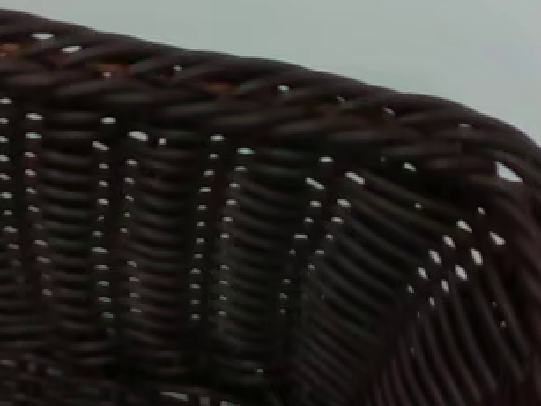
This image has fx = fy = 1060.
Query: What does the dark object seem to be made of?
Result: It seems to be made of woven wicker or rattan strands.
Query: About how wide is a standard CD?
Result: About 12 cm
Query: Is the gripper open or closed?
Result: The gripper can't be seen in this photo, so I can't tell.
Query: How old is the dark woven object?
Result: Can't tell from the photo.
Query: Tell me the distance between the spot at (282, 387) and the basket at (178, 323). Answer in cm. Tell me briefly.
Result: It's about 3.3 centimetres.
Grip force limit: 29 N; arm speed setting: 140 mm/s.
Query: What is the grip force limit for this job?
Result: 29 N
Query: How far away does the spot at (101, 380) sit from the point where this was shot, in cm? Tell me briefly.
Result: Around 27.2 centimetres.
